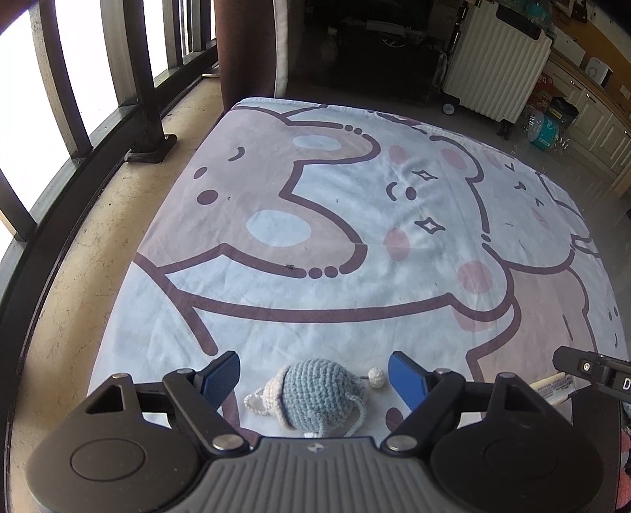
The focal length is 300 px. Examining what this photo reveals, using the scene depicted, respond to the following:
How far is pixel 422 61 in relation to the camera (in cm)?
71.4

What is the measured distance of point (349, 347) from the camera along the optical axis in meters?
0.233

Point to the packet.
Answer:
(552, 388)

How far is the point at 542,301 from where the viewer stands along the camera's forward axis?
28.0 cm

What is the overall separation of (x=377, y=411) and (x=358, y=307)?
3.48 inches

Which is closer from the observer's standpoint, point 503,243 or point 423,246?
point 423,246

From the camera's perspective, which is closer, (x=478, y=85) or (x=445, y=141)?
(x=445, y=141)

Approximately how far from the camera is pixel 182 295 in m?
0.244

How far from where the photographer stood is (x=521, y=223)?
34.9 cm

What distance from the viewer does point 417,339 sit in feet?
0.789

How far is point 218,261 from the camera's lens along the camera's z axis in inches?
10.38

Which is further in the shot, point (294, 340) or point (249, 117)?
point (249, 117)

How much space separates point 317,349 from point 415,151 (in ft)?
1.100

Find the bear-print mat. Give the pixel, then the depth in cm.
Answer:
(355,236), 29.0 cm

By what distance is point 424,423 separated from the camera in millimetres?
67

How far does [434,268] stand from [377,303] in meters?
0.079

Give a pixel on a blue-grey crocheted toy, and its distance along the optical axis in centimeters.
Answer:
(319, 390), 16.5 centimeters

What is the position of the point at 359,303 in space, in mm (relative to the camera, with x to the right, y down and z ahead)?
(39, 13, 252)

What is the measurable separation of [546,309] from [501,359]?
11.7 cm

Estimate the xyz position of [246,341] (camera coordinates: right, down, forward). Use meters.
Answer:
(-0.054, 0.042, 0.228)
